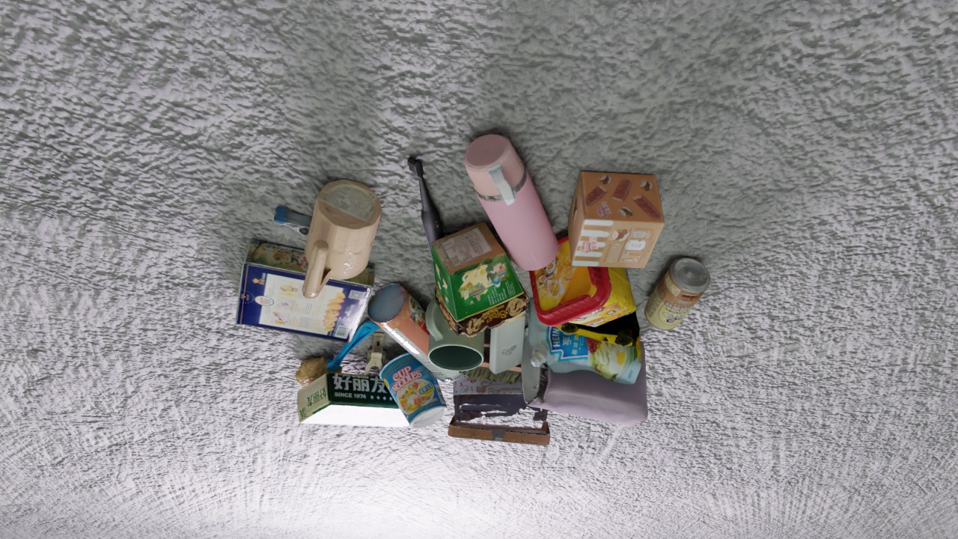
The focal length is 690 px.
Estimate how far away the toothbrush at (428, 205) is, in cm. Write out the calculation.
Edge pixels: (413, 156), (437, 239)
Real size parallel to the image plane ~ 11.2 cm
Apparent size = sqrt((437 - 413)**2 + (239 - 156)**2) = 86 px
Depth = focal length * real size / apparent size = 690 * 11.2 / 86 = 89.9 cm
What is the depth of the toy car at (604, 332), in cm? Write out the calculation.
Edge pixels: (557, 328), (636, 314)
Real size parallel to the image plane ~ 12.1 cm
Apparent size = sqrt((636 - 557)**2 + (328 - 314)**2) = 80 px
Depth = focal length * real size / apparent size = 690 * 12.1 / 80 = 104.4 cm
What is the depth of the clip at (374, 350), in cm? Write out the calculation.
Edge pixels: (381, 331), (371, 374)
Real size parallel to the image plane ~ 7.7 cm
Apparent size = sqrt((381 - 371)**2 + (374 - 331)**2) = 44 px
Depth = focal length * real size / apparent size = 690 * 7.7 / 44 = 120.8 cm
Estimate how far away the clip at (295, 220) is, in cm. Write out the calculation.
Edge pixels: (274, 212), (309, 226)
Real size parallel to the image plane ~ 5.0 cm
Apparent size = sqrt((309 - 274)**2 + (226 - 212)**2) = 38 px
Depth = focal length * real size / apparent size = 690 * 5.0 / 38 = 90.8 cm
